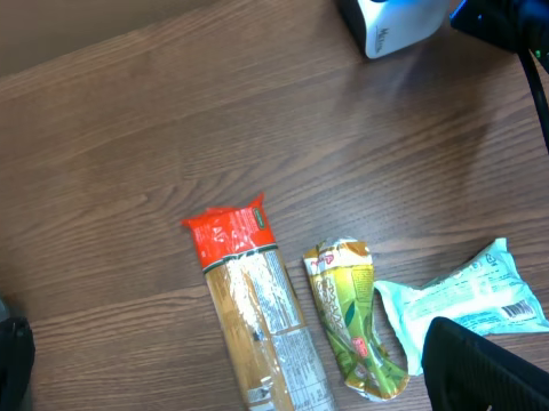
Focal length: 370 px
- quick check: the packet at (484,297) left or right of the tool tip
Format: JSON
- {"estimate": "right"}
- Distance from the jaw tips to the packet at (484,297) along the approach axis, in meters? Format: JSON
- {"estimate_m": 0.185}
